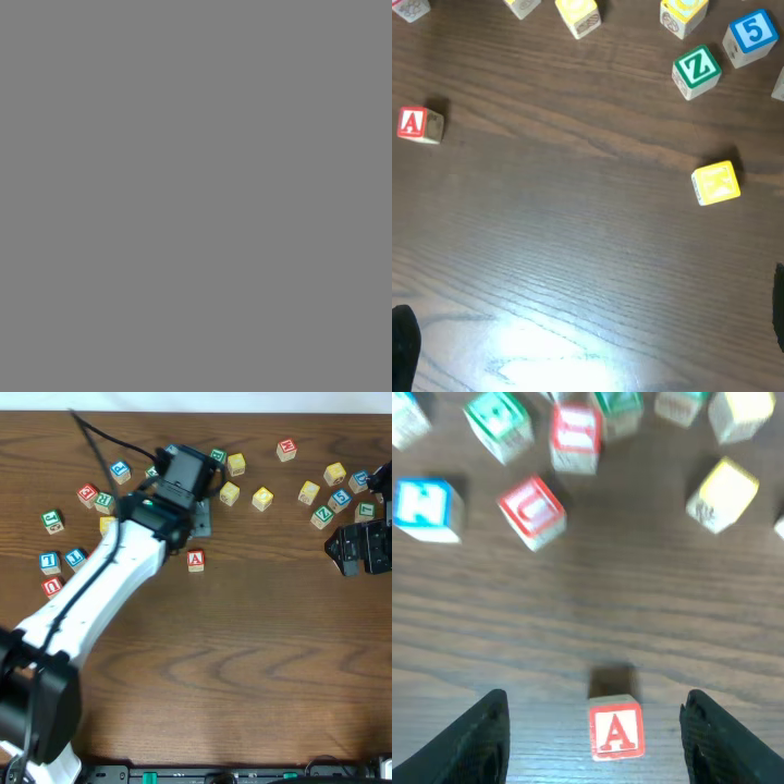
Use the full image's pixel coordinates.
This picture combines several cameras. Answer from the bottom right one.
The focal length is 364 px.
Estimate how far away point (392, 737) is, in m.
0.226
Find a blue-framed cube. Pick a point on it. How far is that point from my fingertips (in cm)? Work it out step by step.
Where the fingertips would meet: at (588, 711), depth ≈ 9.5 cm
Blue-framed cube: at (424, 505), depth ≈ 21.7 cm
Ahead = object depth - fingertip depth = 21.7 - 9.5 = 12.2 cm
Right of the fingertips ≈ -9.9 cm
Down from the fingertips ≈ -8.1 cm
Total distance = sqrt(ahead^2 + right^2 + down^2) = sqrt(12.2^2 + (-9.9)^2 + (-8.1)^2) = 17.7 cm
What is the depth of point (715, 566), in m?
0.257
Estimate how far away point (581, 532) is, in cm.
25.3
